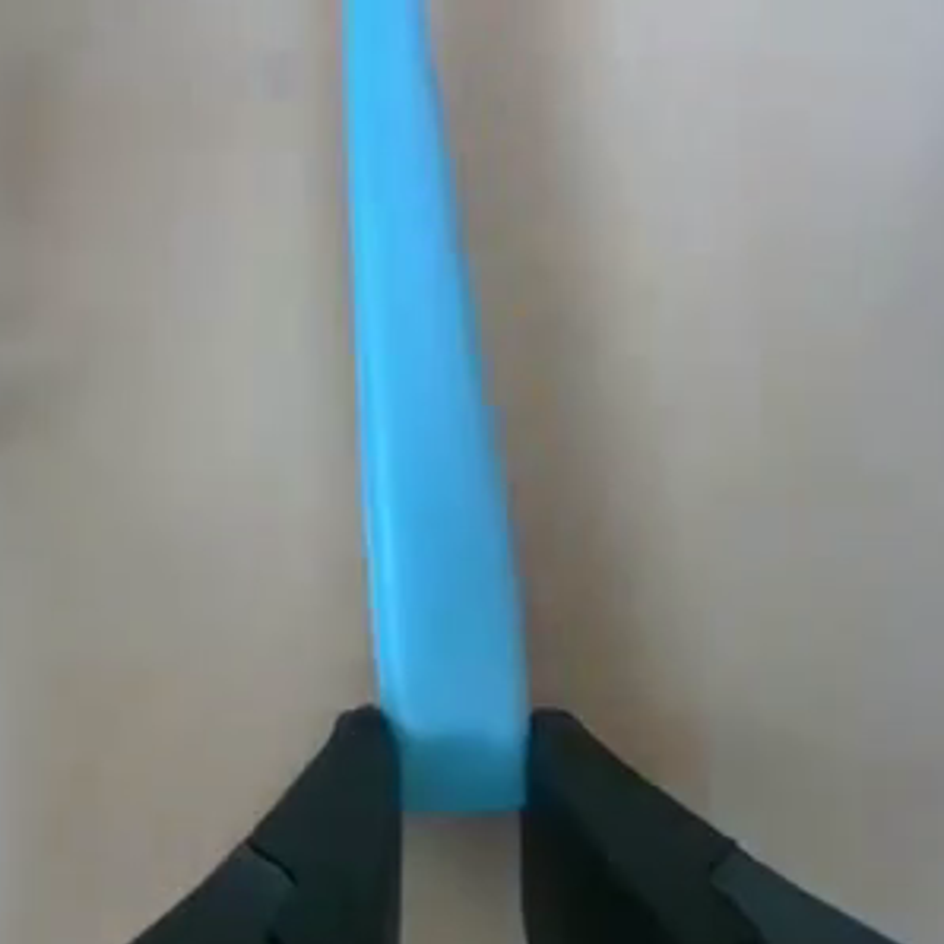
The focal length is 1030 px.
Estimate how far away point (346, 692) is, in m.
0.103
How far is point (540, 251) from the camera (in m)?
0.104
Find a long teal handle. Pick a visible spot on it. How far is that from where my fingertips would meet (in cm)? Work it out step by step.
Where the fingertips would meet: at (459, 758), depth ~ 11.0 cm
Long teal handle: at (435, 505), depth ~ 9.7 cm
Ahead = object depth - fingertip depth = 9.7 - 11.0 = -1.3 cm
Right of the fingertips ~ -0.3 cm
Down from the fingertips ~ -2.6 cm
Straight-line distance = sqrt(ahead**2 + right**2 + down**2) = sqrt((-1.3)**2 + (-0.3)**2 + (-2.6)**2) = 2.9 cm
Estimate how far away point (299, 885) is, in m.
0.068
